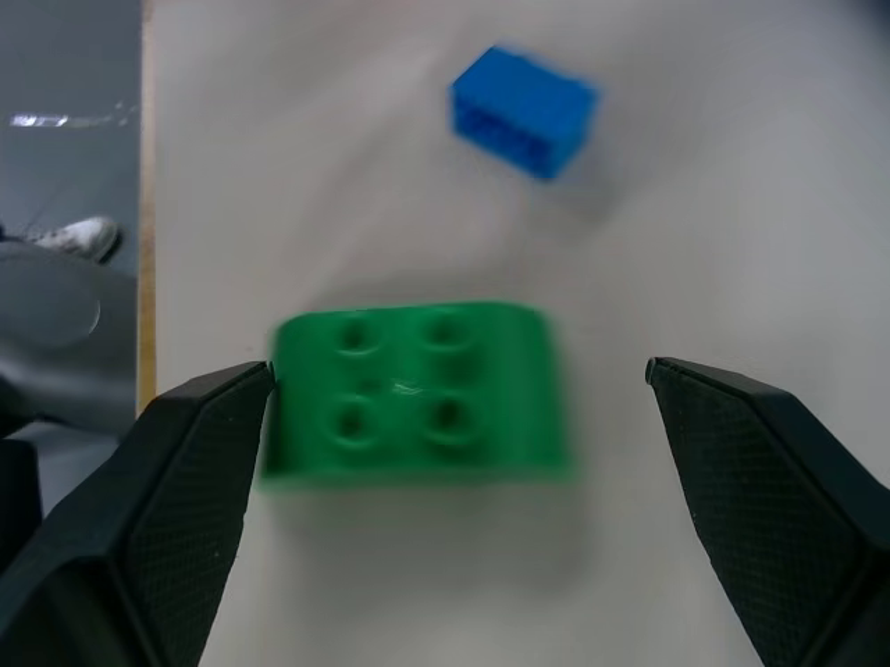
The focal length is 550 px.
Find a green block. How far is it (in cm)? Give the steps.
Location: (419, 392)
Edges: (275, 396), (561, 388)
Size in the image = sqrt((561 - 275)^2 + (396 - 388)^2) = 286 px
Real size ≈ 5.4 cm
Depth = focal length * real size / size in the image = 550 * 5.4 / 286 = 10.4 cm
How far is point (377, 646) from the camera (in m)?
0.093
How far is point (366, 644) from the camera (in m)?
0.092
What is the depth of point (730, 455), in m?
0.075
